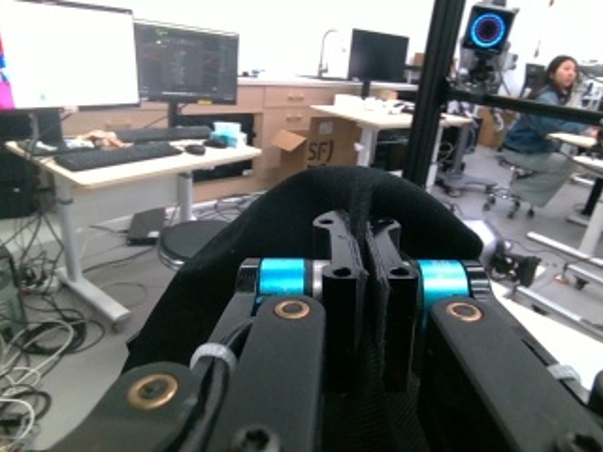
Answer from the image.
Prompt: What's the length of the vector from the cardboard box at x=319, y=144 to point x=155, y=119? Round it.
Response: 1.1 m

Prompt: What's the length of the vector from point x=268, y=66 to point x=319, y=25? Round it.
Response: 0.6 m

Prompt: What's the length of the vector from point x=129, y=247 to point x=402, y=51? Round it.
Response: 2.7 m

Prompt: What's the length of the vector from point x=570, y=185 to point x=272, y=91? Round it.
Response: 3.3 m

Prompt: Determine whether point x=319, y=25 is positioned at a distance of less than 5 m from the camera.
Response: yes

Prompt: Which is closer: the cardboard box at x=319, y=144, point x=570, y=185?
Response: the cardboard box at x=319, y=144

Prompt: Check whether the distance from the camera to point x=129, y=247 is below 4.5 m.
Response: yes

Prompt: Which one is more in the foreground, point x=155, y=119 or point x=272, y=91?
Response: point x=155, y=119

